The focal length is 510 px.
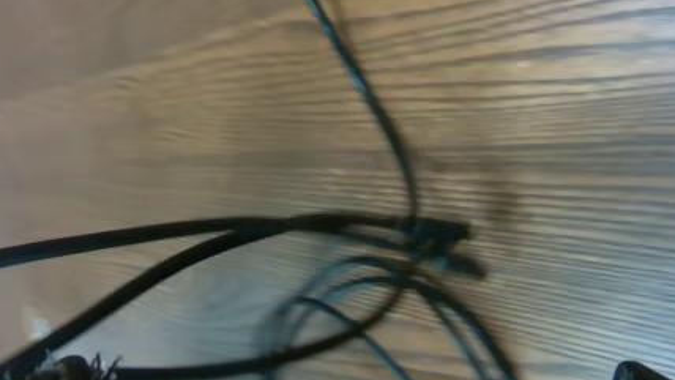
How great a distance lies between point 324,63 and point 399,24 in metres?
0.050

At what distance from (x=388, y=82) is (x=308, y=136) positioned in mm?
63

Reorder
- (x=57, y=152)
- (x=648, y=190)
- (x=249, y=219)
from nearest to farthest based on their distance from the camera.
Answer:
(x=648, y=190) → (x=249, y=219) → (x=57, y=152)

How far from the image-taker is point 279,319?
0.344 metres

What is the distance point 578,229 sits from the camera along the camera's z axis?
0.187 metres

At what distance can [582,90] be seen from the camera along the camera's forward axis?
6.84 inches

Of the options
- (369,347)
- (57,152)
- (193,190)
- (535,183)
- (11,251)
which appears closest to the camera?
(535,183)

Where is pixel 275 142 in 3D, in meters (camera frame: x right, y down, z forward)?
(-0.035, -0.027, 0.298)

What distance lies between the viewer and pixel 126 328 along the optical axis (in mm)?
556

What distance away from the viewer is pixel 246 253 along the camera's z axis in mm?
350

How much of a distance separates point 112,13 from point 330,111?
8.98 inches

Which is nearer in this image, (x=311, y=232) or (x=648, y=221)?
(x=648, y=221)

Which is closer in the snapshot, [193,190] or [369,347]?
[369,347]

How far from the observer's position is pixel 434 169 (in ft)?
0.741

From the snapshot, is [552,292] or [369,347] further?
[369,347]

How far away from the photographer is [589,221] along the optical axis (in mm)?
184

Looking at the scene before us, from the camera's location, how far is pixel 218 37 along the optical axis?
1.014ft

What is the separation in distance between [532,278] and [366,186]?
0.091 metres

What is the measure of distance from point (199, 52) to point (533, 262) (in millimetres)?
236

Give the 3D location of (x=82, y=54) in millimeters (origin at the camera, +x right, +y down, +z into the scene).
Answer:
(-217, -116, 447)

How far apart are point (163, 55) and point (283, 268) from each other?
0.551ft

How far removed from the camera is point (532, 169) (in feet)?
0.636

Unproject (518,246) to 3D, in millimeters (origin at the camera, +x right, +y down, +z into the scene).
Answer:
(74, 23, 207)
